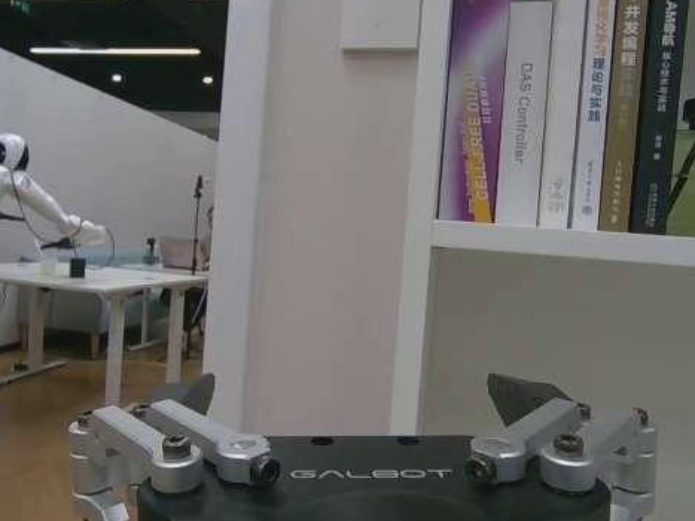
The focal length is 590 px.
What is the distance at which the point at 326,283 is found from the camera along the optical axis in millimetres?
653

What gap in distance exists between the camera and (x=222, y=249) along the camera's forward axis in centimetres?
66.6

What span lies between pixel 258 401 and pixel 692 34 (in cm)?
59.2

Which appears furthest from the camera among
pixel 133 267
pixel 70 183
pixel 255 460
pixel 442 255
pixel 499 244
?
pixel 70 183

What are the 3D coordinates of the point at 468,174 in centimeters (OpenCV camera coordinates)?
(9.0, -6.5, 44.2)

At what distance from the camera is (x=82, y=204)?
4428mm

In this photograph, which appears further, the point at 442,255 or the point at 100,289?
the point at 100,289

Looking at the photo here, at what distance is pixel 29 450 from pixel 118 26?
5.036 meters

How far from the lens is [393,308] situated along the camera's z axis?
0.644m

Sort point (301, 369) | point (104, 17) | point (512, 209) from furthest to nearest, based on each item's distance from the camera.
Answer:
1. point (104, 17)
2. point (301, 369)
3. point (512, 209)

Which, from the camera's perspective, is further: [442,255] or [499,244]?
[442,255]

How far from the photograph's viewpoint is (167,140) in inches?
214.95

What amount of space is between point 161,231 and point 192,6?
93.89 inches

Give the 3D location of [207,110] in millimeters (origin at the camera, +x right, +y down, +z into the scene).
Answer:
(-1469, -1563, 5993)

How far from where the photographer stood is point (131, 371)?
368.8cm

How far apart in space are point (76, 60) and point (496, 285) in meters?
6.732

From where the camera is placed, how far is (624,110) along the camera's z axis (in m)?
0.415

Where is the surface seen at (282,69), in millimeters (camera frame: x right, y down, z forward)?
(-75, -217, 654)

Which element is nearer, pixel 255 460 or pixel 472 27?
pixel 255 460

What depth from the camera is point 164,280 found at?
3300 millimetres

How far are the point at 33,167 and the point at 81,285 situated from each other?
1.698 meters

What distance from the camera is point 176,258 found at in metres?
4.222

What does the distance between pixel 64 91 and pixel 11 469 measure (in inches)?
118.18
